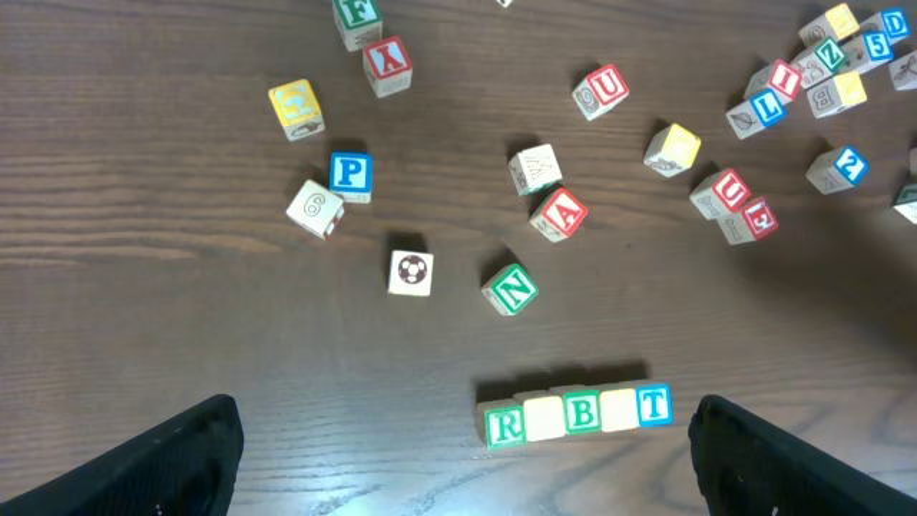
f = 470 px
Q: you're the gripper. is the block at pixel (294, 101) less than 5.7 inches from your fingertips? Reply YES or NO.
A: NO
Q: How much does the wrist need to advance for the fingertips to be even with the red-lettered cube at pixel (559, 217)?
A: Around 10.8 inches
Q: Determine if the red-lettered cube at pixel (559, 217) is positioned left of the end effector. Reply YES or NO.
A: NO
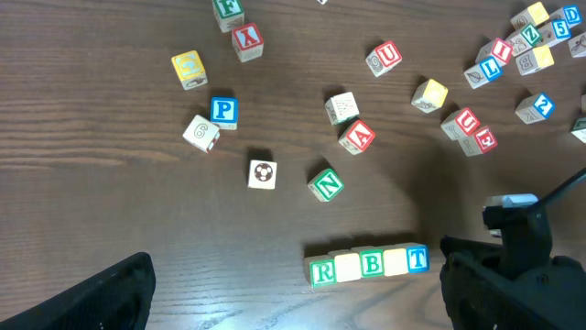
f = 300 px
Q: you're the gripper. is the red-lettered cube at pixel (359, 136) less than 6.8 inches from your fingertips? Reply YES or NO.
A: NO
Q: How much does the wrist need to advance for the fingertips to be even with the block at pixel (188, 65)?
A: Around 11.2 inches
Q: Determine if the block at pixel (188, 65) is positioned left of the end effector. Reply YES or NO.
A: YES
